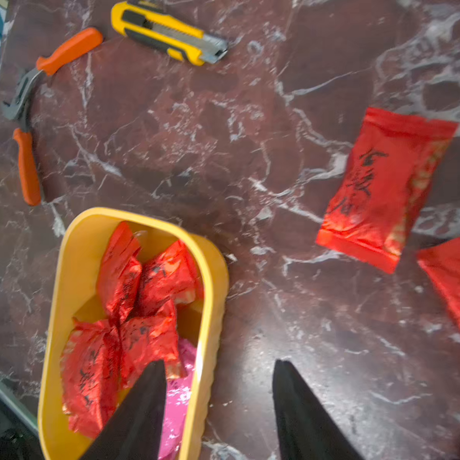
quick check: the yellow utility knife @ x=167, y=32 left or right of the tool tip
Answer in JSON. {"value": "left"}
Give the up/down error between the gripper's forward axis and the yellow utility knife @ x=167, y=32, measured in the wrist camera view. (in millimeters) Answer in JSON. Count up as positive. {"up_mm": 135}
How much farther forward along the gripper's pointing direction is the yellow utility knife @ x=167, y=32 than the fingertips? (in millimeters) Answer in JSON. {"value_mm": 254}
